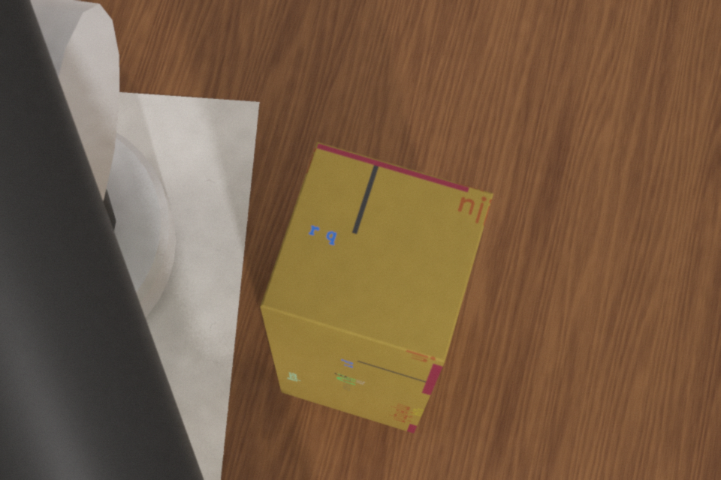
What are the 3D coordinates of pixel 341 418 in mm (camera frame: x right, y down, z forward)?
(-10, 97, 632)

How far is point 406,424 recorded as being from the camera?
609 mm

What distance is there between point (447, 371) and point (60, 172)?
335 mm

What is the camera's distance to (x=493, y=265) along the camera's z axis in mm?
661

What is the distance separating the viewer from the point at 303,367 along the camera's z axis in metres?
0.547

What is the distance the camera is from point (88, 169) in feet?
1.224

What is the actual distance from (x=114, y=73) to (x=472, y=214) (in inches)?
6.74

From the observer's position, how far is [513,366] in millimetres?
643

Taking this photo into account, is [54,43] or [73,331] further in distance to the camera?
[54,43]

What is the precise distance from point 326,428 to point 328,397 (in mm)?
34

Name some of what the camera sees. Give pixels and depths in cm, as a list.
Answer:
- box (370, 285): 46.0 cm

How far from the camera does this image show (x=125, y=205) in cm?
63.0

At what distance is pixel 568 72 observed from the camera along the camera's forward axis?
2.292ft

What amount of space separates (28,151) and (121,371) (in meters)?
0.078

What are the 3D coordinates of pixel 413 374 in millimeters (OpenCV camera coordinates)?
(22, 57, 489)

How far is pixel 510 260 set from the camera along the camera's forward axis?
26.05 inches

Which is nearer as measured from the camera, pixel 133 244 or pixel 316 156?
pixel 316 156

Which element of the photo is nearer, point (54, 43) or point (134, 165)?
point (54, 43)
